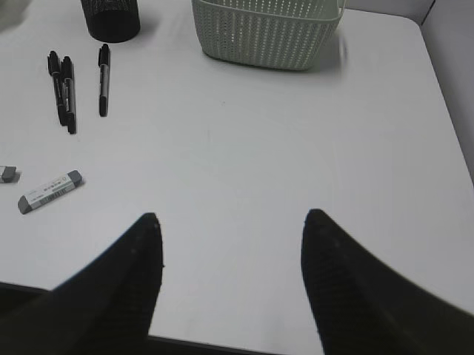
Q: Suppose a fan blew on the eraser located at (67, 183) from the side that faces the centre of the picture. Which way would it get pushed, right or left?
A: left
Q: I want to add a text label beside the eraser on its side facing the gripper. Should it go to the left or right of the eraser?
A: right
